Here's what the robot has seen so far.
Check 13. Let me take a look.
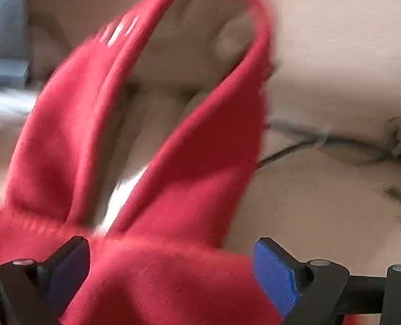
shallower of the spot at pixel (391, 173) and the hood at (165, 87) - The hood at (165, 87)
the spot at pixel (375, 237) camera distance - 273 millimeters
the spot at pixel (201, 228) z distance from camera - 220 millimeters
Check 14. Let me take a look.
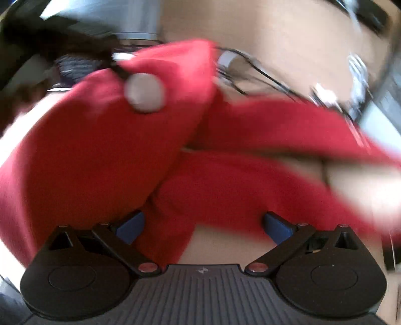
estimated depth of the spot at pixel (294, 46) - 319 millimeters
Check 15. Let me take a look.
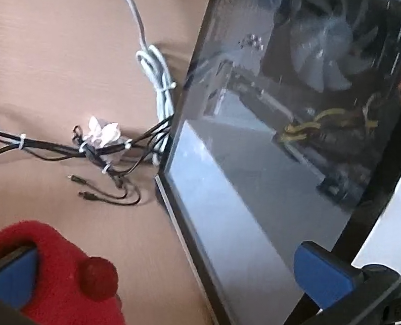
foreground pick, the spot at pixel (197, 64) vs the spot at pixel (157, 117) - The spot at pixel (197, 64)
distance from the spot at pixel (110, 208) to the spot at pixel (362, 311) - 469 millimeters
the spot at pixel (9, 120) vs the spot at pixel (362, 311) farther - The spot at pixel (9, 120)
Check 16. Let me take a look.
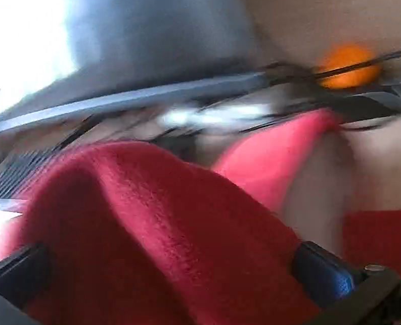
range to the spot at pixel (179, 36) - 351 millimeters
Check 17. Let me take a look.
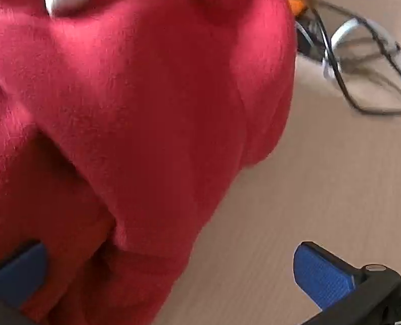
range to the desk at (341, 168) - 295 millimeters
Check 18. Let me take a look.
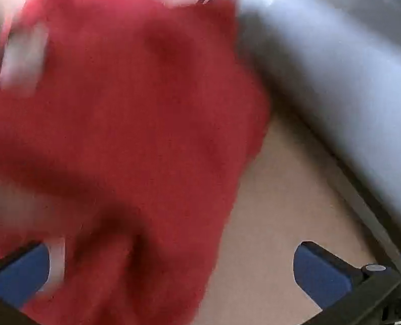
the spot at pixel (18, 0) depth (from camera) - 386 millimeters
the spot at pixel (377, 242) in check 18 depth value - 204 millimeters
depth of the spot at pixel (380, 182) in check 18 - 191 millimeters
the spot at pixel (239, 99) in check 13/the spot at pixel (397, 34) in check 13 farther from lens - The spot at pixel (397, 34) in check 13
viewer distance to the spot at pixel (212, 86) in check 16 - 364 millimeters
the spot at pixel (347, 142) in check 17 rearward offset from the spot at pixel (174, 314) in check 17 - 134 millimeters
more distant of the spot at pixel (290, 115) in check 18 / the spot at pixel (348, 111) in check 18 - The spot at pixel (290, 115) in check 18
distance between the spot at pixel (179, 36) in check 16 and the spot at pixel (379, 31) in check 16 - 216 millimeters
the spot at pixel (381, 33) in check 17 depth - 419 millimeters
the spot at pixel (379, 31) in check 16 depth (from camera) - 358 millimeters
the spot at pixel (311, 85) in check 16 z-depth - 401 millimeters
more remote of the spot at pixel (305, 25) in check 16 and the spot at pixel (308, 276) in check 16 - The spot at pixel (305, 25) in check 16
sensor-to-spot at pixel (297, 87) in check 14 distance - 394 millimeters
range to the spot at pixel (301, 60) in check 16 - 431 millimeters
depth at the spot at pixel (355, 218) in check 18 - 219 millimeters
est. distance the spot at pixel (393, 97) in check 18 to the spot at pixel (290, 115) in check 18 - 125 millimeters
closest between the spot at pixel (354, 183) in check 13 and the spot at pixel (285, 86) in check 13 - The spot at pixel (354, 183) in check 13
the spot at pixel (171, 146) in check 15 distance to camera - 495 millimeters
